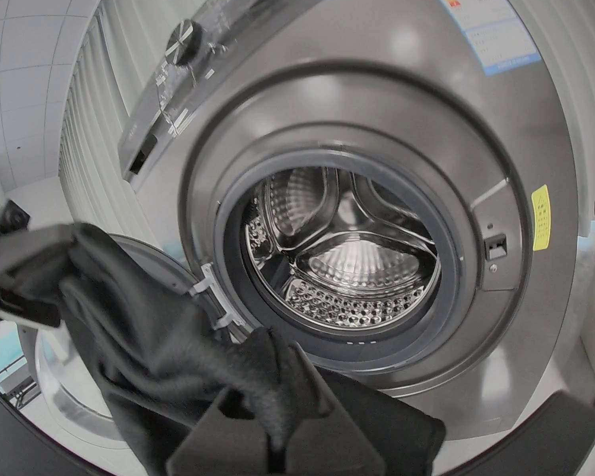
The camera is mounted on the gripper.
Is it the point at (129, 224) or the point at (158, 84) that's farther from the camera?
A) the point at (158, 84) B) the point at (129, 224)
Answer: B
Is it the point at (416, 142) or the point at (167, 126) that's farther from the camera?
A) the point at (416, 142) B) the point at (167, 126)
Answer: B
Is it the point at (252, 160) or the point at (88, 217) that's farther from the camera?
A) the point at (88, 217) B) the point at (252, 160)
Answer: A
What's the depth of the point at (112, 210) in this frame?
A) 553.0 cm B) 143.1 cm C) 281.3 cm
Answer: B
